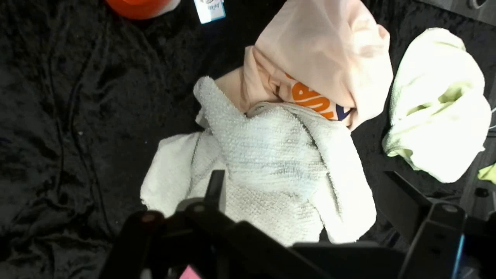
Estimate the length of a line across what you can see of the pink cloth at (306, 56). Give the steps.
Real size ≈ 18.5 cm
Endpoints: (247, 47), (391, 70)
Apparent size = √((391 − 247)² + (70 − 47)²) = 146 px
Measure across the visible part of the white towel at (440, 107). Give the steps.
Real size ≈ 21.9 cm
Endpoints: (424, 170), (458, 37)
Apparent size = √((458 − 424)² + (170 − 37)²) = 137 px
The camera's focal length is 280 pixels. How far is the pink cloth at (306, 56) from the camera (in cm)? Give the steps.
Depth = focal length × real size ÷ apparent size = 280 × 18.5 ÷ 146 = 35.5 cm
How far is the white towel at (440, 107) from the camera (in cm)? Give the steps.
Depth = focal length × real size ÷ apparent size = 280 × 21.9 ÷ 137 = 44.8 cm
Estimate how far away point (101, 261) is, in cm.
35.5
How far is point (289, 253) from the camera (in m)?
0.082
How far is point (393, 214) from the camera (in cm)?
14.3
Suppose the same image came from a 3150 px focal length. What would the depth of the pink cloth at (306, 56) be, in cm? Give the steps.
Depth = focal length × real size ÷ apparent size = 3150 × 18.5 ÷ 146 = 399.1 cm
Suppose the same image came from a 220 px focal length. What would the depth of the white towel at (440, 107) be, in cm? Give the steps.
Depth = focal length × real size ÷ apparent size = 220 × 21.9 ÷ 137 = 35.2 cm
